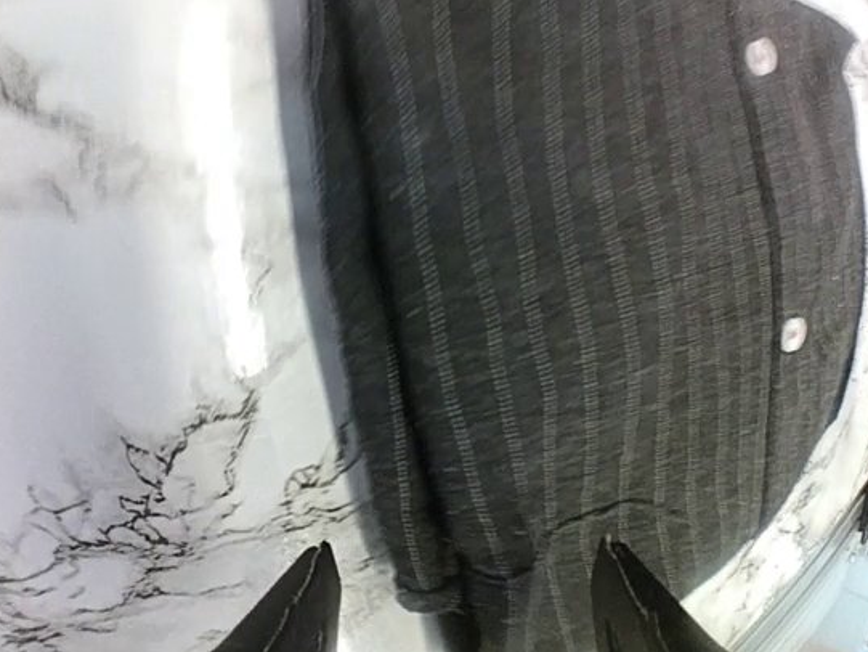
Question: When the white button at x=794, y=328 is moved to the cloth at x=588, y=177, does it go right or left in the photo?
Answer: Left

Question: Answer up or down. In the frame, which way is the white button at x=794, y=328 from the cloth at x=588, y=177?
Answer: Down

